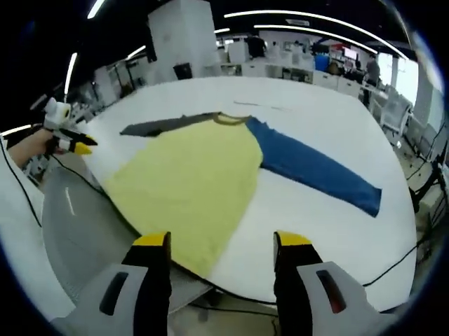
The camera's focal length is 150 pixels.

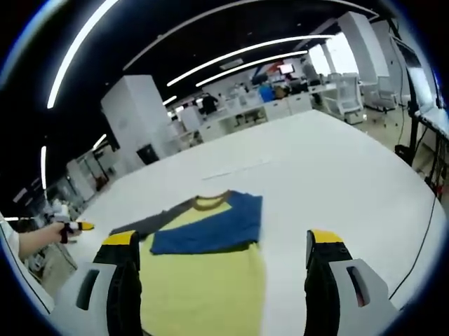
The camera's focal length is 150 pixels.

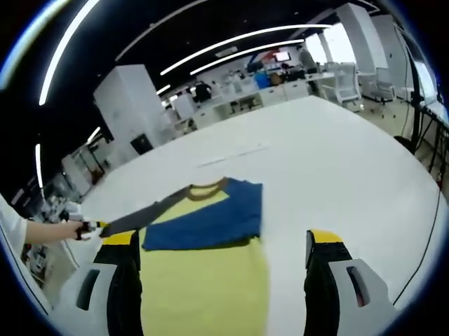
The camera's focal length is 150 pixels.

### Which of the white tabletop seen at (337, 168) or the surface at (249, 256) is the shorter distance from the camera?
The surface at (249, 256).

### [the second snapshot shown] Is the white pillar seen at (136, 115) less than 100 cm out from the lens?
No.

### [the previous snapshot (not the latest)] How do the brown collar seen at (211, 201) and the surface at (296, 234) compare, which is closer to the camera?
The surface at (296, 234).

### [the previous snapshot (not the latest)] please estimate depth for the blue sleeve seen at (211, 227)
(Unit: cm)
Around 35 cm.

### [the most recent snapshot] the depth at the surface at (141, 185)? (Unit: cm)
Around 68 cm.

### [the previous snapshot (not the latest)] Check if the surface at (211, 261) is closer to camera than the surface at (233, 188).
Yes.

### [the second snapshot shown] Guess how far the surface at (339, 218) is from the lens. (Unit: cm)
Around 22 cm.

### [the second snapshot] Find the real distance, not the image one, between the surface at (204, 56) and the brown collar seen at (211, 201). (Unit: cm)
Around 496 cm.

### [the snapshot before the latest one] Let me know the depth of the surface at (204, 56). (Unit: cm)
Around 373 cm.

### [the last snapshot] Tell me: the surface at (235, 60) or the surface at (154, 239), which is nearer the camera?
The surface at (154, 239).

